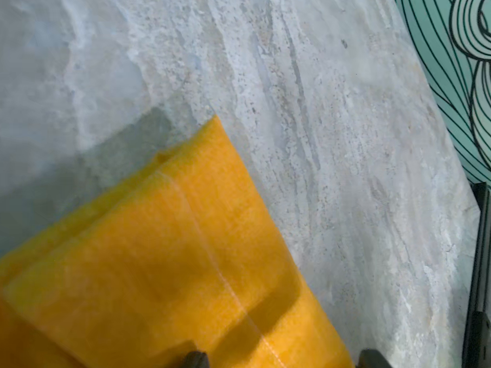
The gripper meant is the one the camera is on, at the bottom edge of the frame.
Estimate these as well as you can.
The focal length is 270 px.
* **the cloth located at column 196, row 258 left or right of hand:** left
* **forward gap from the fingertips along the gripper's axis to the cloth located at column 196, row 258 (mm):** 26
